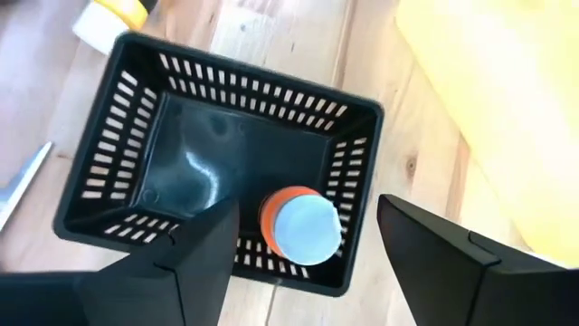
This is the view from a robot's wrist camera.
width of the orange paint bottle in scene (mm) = 28
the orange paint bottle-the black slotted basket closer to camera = orange paint bottle
